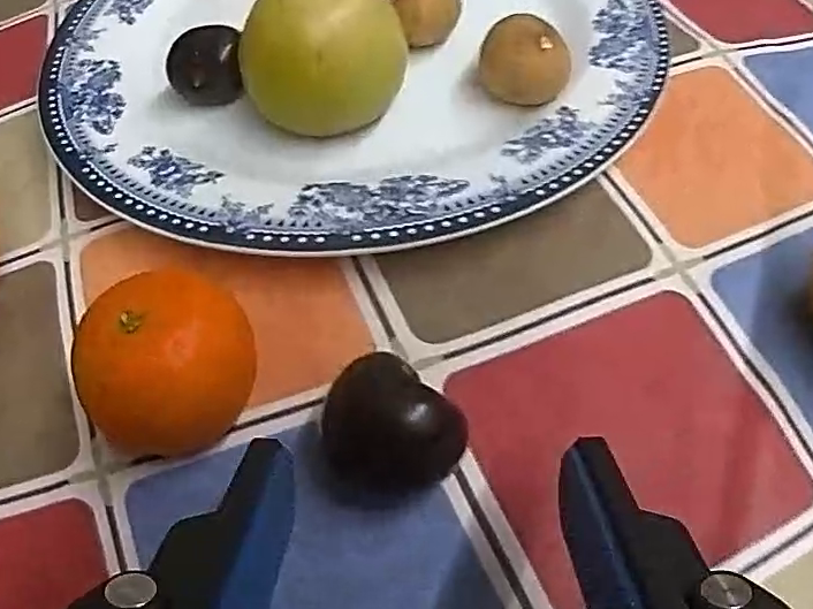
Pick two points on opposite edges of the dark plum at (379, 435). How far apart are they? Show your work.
True size ~ 2.8 cm
Opposite edges: (328, 391), (436, 485)
Size in pixels = sqrt((436 - 328)**2 + (485 - 391)**2) = 143 px
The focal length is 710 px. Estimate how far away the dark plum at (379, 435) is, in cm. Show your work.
Depth = focal length * true size / size in pixels = 710 * 2.8 / 143 = 13.9 cm
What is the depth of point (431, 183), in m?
0.185
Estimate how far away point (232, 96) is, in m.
0.213
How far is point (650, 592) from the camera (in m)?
0.074
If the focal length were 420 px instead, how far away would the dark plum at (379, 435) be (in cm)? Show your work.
Depth = focal length * true size / size in pixels = 420 * 2.8 / 143 = 8.2 cm
